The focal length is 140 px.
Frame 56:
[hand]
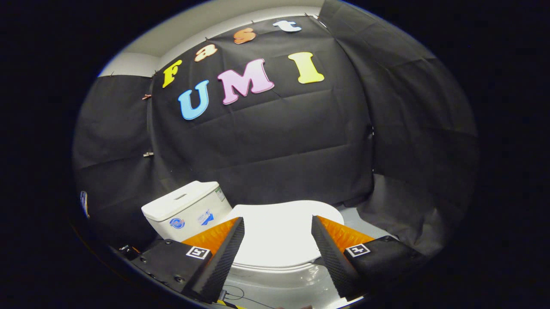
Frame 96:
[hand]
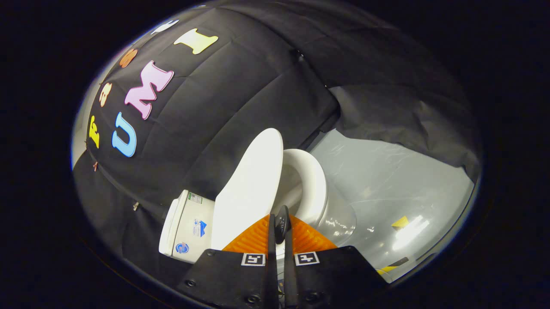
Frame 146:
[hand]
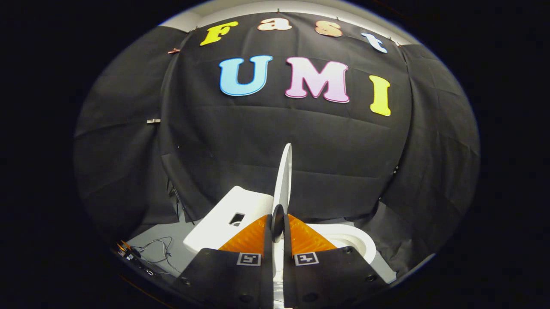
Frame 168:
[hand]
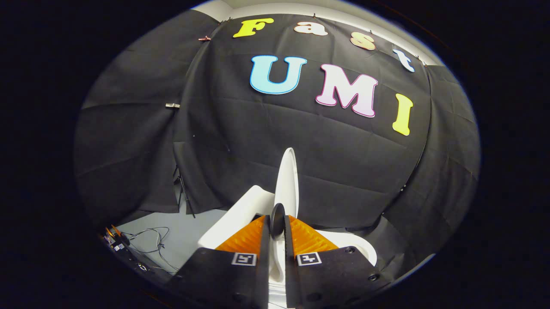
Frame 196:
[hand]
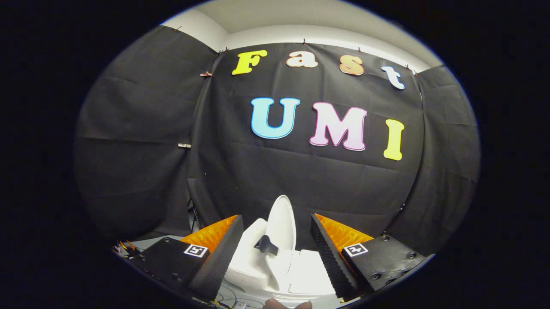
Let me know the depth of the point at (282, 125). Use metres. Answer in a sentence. The camera sees the point at (282, 125) at a depth of 0.894 m.
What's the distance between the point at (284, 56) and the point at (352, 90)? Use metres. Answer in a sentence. The distance separating the point at (284, 56) and the point at (352, 90) is roughly 0.633 m.
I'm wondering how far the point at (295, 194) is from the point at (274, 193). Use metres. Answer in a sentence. The point at (274, 193) and the point at (295, 194) are 0.149 m apart.
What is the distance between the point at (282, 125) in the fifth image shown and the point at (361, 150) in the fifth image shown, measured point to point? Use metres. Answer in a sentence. The distance separating the point at (282, 125) in the fifth image shown and the point at (361, 150) in the fifth image shown is roughly 0.562 m.
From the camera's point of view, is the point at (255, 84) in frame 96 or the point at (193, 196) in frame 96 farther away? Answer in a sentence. Depth comparison of the point at (193, 196) in frame 96 and the point at (255, 84) in frame 96: the farther is the point at (255, 84) in frame 96.
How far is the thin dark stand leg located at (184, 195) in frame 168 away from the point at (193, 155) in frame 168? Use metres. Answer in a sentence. The distance of the thin dark stand leg located at (184, 195) in frame 168 from the point at (193, 155) in frame 168 is about 0.427 m.
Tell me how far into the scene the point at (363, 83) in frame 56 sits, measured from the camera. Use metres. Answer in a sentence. From the lens, the point at (363, 83) in frame 56 is about 0.658 m away.
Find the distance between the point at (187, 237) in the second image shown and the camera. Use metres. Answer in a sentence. Looking through the camera, the point at (187, 237) in the second image shown is about 0.324 m away.
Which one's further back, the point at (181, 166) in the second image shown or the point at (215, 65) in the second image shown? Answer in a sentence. Between the point at (215, 65) in the second image shown and the point at (181, 166) in the second image shown, the one that lies farther from the camera is the point at (181, 166) in the second image shown.
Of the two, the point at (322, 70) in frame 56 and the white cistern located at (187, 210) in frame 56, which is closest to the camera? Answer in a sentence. The point at (322, 70) in frame 56 and the white cistern located at (187, 210) in frame 56 differ in depth, and the closer of them is the white cistern located at (187, 210) in frame 56.
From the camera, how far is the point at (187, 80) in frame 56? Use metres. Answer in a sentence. The distance between the camera and the point at (187, 80) in frame 56 comes out to 0.826 m.
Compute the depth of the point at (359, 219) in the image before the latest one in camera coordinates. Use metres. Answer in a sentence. The point at (359, 219) in the image before the latest one lies at roughly 0.910 m from the camera.
